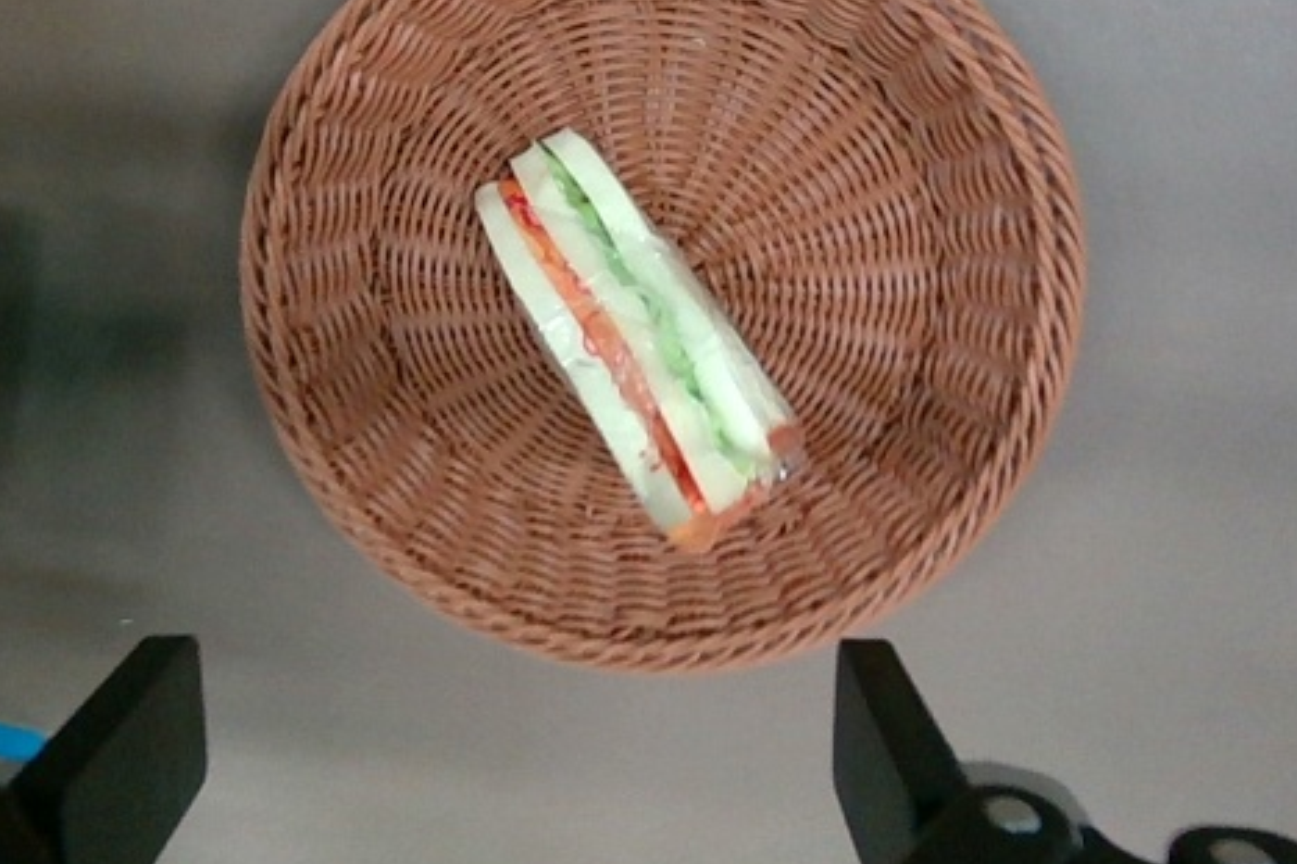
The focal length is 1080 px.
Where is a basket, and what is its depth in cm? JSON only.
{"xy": [904, 129], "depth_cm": 39.6}
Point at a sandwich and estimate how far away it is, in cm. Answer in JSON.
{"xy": [640, 337], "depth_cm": 34.0}
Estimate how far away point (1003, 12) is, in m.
0.394
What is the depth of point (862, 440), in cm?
43.1
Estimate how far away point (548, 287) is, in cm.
36.4
